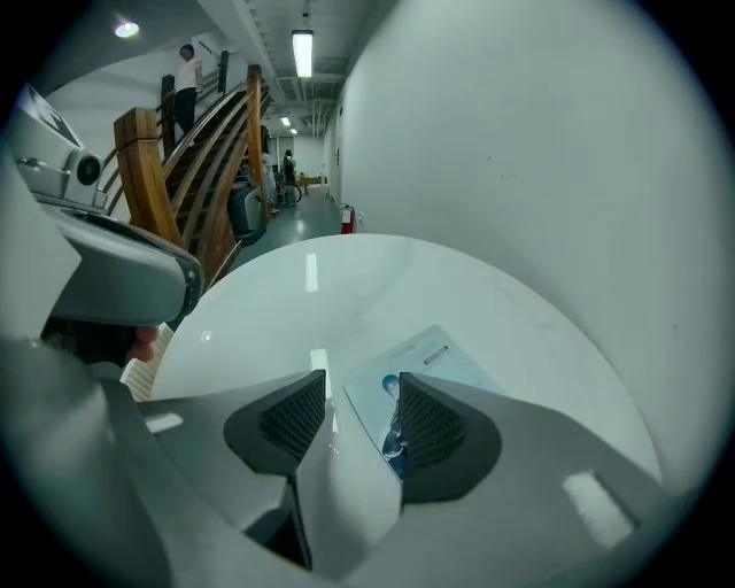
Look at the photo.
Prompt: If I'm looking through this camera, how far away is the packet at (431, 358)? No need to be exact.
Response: 6in

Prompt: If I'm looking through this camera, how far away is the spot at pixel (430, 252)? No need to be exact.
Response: 13in

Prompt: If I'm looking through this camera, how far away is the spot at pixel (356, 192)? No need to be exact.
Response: 63in

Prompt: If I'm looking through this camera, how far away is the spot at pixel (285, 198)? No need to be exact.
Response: 119in

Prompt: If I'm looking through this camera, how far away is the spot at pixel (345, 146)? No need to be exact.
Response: 76in

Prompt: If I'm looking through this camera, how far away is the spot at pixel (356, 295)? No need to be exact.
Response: 8in

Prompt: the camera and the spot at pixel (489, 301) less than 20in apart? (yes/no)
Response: Yes

